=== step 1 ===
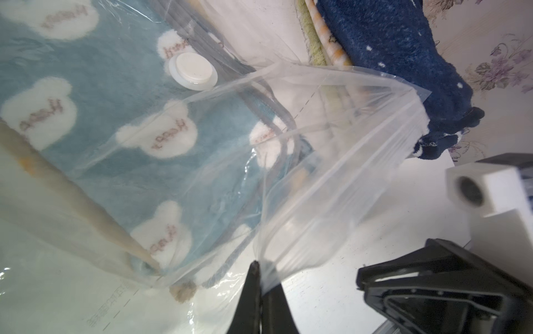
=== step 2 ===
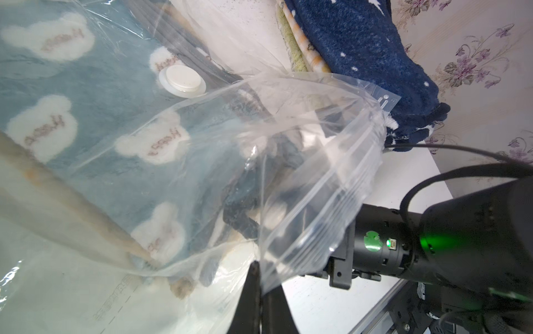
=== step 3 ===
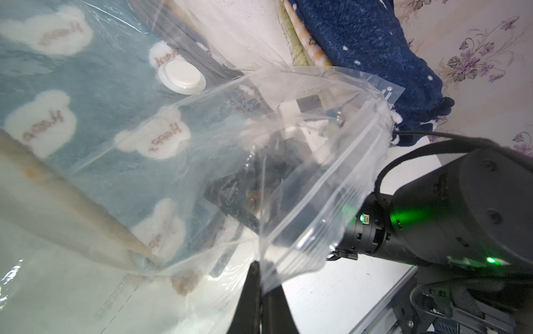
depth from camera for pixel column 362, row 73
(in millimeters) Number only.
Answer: 289
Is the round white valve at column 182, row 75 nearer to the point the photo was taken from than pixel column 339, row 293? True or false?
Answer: True
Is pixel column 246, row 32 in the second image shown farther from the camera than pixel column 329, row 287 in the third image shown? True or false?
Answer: True
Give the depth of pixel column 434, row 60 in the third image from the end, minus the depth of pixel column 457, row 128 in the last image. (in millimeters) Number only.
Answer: -207
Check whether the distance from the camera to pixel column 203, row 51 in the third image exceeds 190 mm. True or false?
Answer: True
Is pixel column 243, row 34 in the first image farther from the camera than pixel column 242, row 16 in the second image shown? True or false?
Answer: False
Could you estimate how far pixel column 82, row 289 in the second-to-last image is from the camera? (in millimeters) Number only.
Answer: 193
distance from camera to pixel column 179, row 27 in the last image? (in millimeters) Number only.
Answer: 278
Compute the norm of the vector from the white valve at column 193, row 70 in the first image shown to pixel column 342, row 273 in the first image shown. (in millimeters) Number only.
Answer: 335
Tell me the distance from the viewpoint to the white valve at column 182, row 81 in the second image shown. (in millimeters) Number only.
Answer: 225
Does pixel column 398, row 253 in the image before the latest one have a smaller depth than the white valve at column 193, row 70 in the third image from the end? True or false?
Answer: True
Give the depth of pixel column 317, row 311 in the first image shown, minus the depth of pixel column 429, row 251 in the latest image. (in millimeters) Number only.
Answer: 133
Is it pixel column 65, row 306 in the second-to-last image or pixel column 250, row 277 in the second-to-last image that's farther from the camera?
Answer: pixel column 65, row 306 in the second-to-last image
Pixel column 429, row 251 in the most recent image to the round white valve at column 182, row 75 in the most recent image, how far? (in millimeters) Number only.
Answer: 300
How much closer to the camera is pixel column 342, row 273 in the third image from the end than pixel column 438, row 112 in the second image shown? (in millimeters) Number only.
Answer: 51
